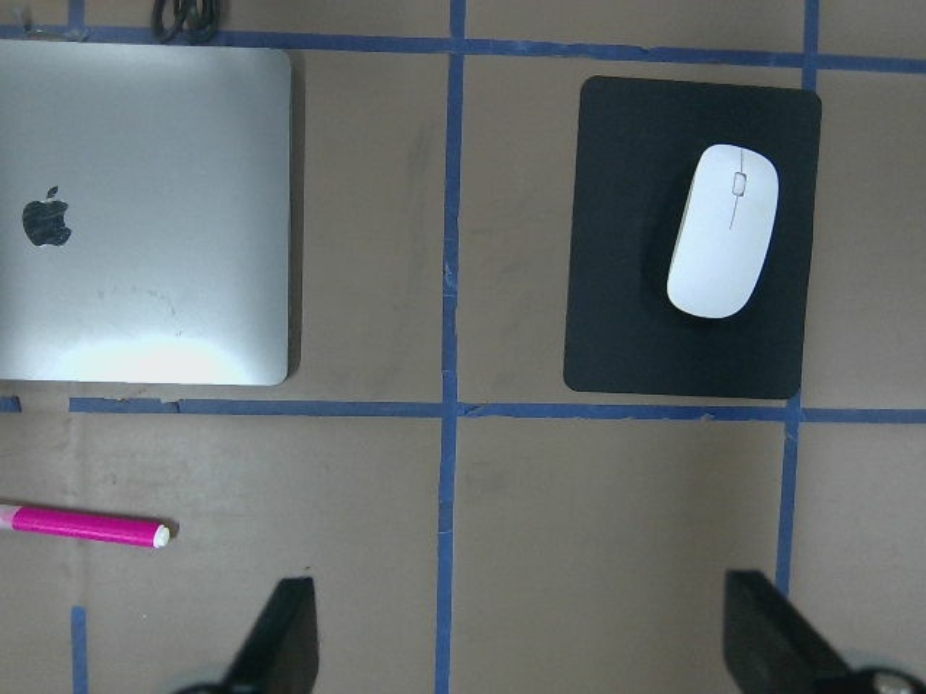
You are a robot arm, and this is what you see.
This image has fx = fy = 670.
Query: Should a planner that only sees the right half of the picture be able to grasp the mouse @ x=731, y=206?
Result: Yes
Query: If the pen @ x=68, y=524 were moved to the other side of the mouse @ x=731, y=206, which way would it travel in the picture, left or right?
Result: Right
